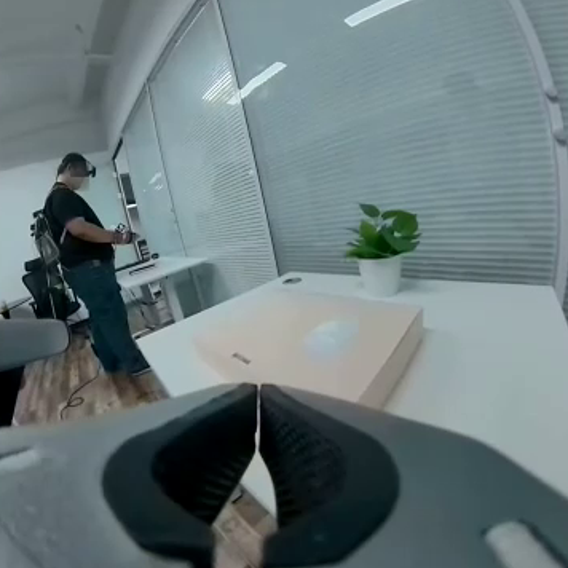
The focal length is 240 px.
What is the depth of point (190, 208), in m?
1.72
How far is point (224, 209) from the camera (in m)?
1.40
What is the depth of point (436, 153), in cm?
55.5
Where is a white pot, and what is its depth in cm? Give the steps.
Position in the image: (380, 278)
Endpoints: (360, 279), (400, 275)
Size in the image = sqrt((400 - 360)^2 + (279 - 275)^2) = 40 px
Physical size: about 9.1 cm
Depth = focal length * physical size / size in the image = 240 * 9.1 / 40 = 54.6 cm
